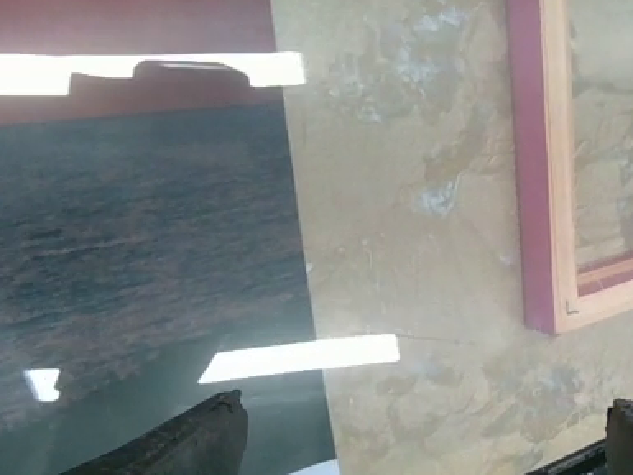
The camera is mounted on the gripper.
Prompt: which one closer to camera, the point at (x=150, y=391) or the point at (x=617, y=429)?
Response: the point at (x=617, y=429)

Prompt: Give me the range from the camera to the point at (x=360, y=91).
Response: 0.265 m

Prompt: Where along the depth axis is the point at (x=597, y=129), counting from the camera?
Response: 0.318 m

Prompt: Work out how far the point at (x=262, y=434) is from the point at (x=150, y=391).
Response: 0.044 m

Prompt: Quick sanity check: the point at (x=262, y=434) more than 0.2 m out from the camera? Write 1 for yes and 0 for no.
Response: 1

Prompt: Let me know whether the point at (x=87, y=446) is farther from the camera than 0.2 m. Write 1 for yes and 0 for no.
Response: 1

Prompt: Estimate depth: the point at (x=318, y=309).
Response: 0.267 m

